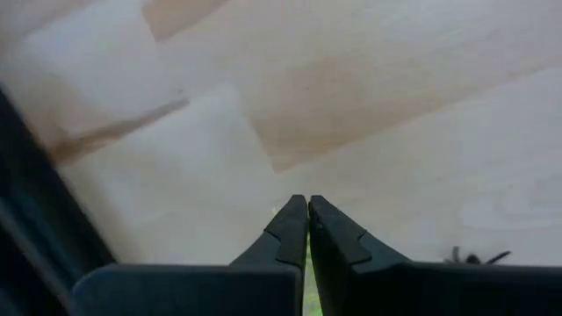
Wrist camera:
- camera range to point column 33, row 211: 13.8 cm
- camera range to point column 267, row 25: 11.2 cm
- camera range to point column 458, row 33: 10.4 cm
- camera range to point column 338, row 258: 6.6 cm
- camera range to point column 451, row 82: 10.9 cm
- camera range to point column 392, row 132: 11.8 cm
